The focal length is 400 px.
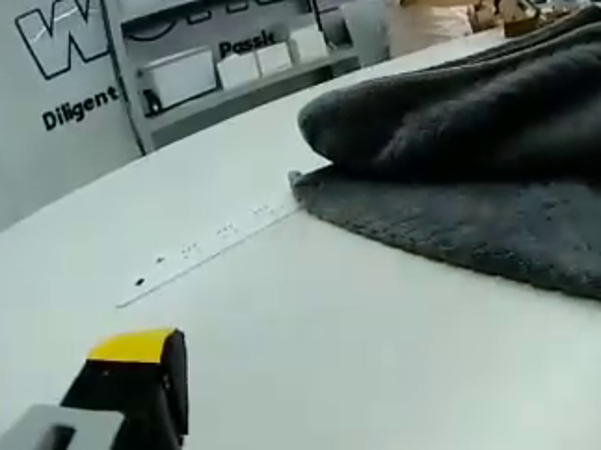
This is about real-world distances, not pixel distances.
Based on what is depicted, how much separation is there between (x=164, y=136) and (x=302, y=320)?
7.768 feet

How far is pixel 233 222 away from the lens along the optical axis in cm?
40.9

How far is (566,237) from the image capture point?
201 millimetres

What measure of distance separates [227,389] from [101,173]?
2472 mm

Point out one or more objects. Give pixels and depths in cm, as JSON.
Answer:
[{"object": "white table", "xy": [361, 402], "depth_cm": 17.8}]

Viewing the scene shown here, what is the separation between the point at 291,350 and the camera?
0.226m

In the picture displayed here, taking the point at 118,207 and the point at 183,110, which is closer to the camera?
the point at 118,207

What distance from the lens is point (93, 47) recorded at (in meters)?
2.055

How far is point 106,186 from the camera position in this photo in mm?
753

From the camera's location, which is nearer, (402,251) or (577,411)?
(577,411)

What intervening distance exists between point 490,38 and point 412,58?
35.0 cm

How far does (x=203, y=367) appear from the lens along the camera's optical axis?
0.234m

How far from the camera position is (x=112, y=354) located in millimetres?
104

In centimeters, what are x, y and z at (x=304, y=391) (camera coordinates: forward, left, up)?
(19.6, 0.2, -8.8)

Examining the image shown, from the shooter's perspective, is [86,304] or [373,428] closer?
[373,428]

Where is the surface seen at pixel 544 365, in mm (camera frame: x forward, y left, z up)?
(152, -108, -72)

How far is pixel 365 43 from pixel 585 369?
5.350 feet

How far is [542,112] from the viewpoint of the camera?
0.258 metres
